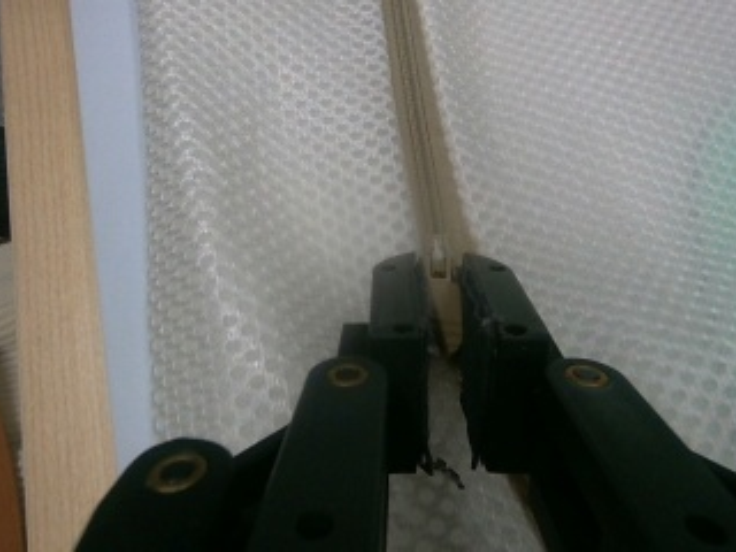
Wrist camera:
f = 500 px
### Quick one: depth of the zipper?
127mm

